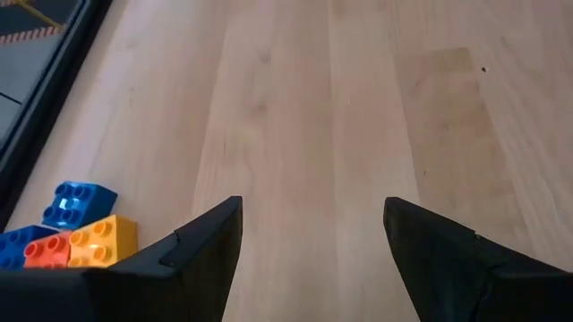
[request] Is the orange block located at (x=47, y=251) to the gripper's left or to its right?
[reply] For the orange block located at (x=47, y=251), it's left.
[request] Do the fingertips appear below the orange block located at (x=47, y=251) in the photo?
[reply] No.
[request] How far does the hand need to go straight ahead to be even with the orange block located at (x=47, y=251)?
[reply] About 5.1 centimeters, forward only.
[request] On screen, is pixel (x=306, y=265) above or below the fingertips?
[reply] Pixel (x=306, y=265) appears below the fingertips in the image.
